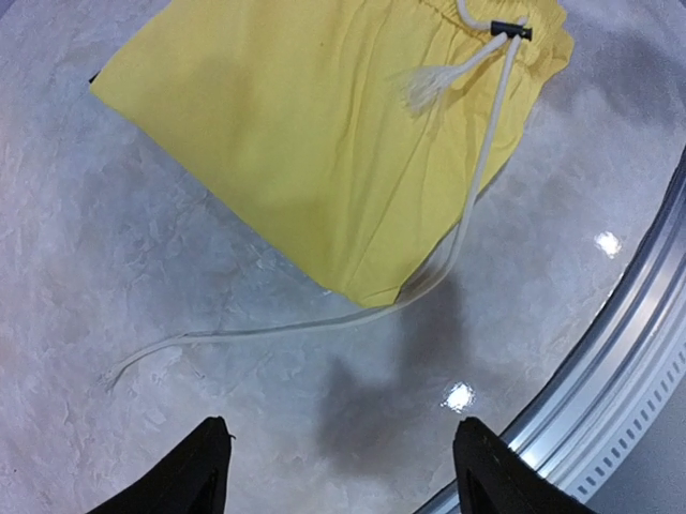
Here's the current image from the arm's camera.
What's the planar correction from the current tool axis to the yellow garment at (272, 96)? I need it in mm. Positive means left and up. (40, 86)
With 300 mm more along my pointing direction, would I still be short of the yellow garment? no
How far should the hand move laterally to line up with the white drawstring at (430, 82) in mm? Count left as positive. -49
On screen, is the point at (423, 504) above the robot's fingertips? no
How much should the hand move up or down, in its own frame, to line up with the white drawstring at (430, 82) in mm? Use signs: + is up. 94
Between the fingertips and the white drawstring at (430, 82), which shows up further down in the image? the fingertips
